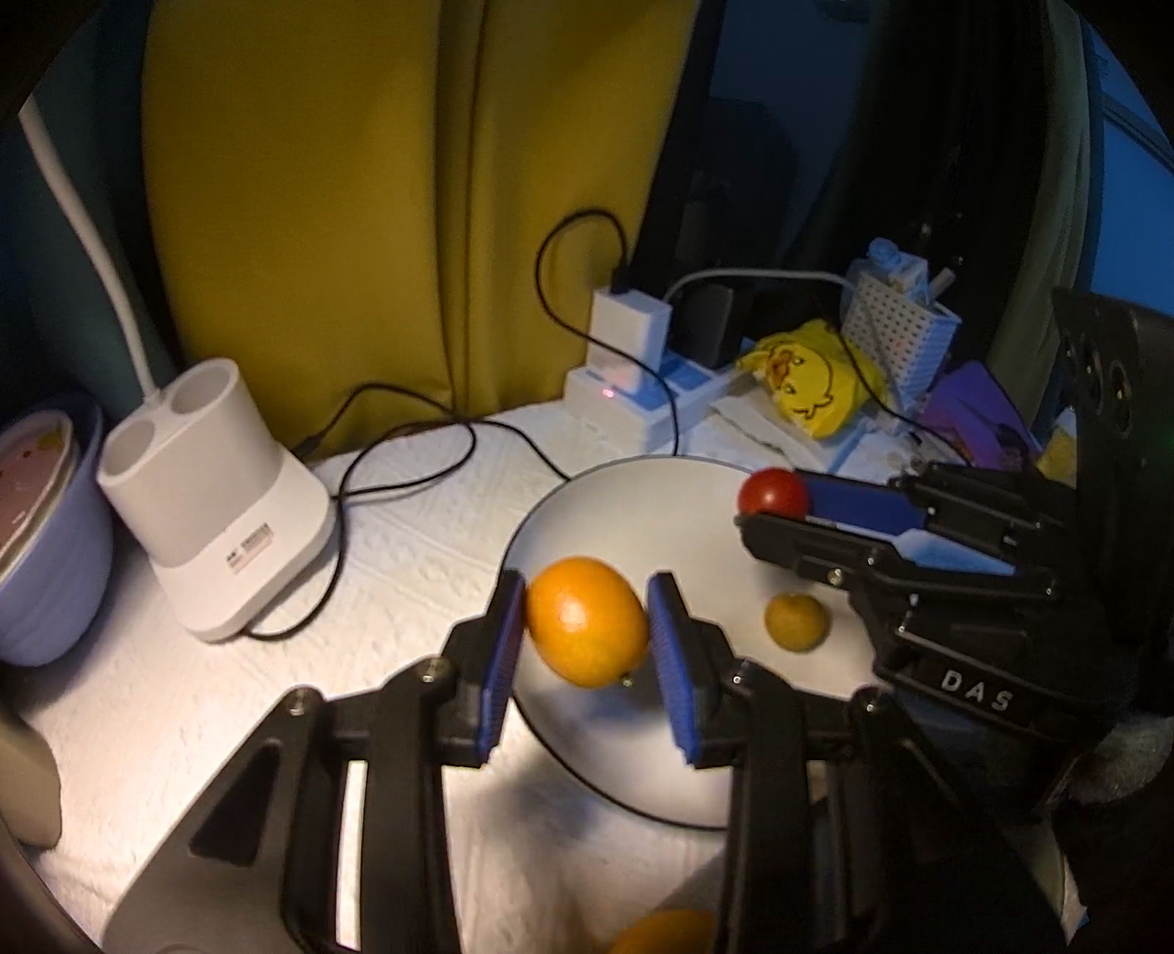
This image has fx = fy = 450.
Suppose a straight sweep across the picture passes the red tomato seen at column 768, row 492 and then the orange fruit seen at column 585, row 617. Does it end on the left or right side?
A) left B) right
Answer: A
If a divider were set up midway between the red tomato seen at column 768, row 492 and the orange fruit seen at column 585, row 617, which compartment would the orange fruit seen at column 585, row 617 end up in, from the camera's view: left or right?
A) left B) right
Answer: A
